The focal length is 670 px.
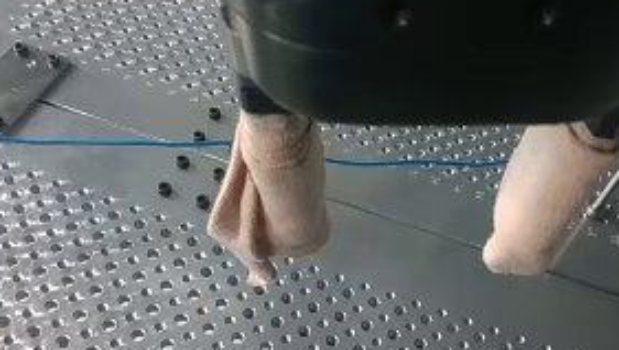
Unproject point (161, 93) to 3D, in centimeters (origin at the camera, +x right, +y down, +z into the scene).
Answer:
(-12.5, -7.0, 59.2)

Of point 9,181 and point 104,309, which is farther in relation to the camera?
point 9,181

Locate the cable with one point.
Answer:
[399, 163]

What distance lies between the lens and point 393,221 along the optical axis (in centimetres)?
53.2

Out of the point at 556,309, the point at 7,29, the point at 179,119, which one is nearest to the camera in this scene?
the point at 556,309

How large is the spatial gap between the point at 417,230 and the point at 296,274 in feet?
0.349

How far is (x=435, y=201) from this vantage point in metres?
0.550

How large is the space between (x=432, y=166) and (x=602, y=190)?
6.12 inches

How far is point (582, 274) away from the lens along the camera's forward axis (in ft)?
1.699

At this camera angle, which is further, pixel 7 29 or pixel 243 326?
pixel 7 29

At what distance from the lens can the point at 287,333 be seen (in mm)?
458

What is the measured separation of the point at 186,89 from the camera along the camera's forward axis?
0.599 meters

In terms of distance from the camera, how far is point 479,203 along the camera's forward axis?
55.3 centimetres

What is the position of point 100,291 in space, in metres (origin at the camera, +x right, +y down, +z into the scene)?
(-0.140, 0.079, 0.469)

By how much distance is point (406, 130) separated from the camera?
0.598 m

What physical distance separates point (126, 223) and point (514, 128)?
1.160 feet

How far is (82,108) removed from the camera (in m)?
0.570

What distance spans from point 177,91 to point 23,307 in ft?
0.737
